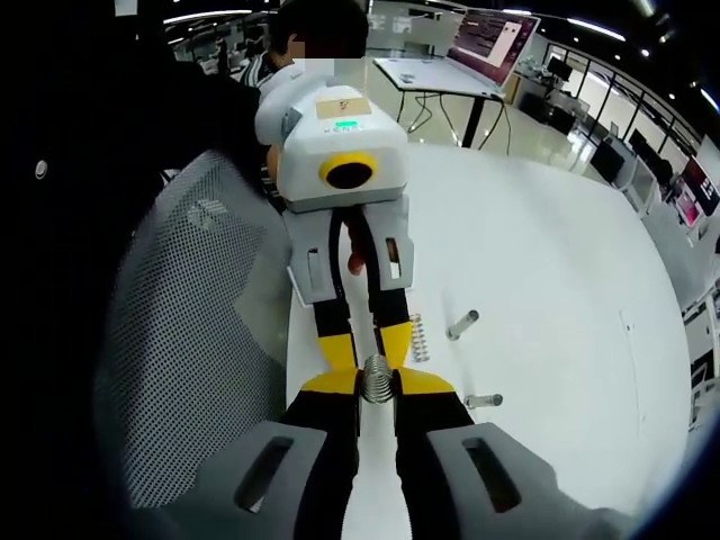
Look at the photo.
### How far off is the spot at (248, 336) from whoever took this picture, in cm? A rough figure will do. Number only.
23

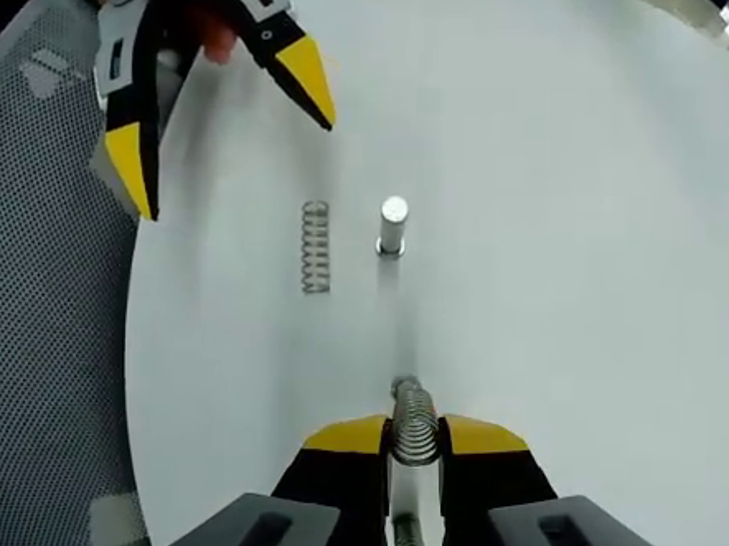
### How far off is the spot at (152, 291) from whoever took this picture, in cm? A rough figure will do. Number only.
20

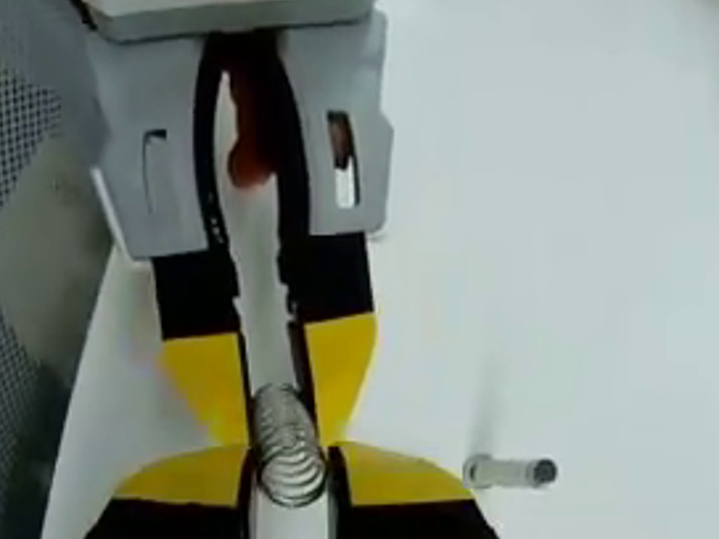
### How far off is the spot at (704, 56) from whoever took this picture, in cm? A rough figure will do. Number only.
39

